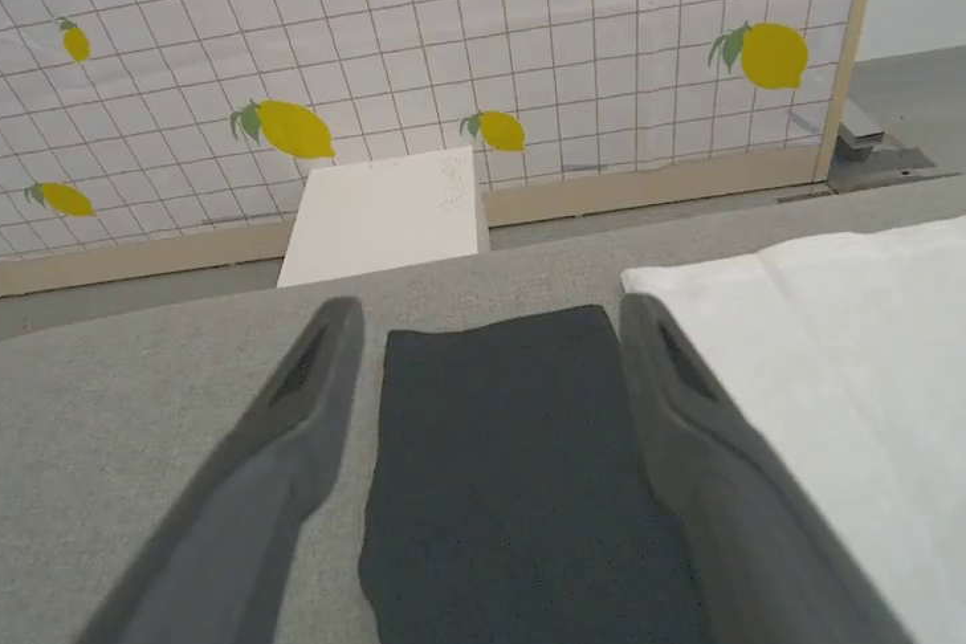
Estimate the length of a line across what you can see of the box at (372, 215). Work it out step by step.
True size ≈ 21.8 cm
Endpoints: (293, 229), (480, 197)
Size in the image = √((480 − 293)² + (229 − 197)²) = 190 px
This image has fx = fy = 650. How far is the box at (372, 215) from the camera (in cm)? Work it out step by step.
Distance = focal length × true size / size in the image = 650 × 21.8 / 190 = 74.6 cm
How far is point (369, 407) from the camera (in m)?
0.277
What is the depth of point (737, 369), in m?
0.257
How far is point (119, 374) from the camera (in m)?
0.326
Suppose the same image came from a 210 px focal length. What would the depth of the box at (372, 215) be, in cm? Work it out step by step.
Distance = focal length × true size / size in the image = 210 × 21.8 / 190 = 24.1 cm
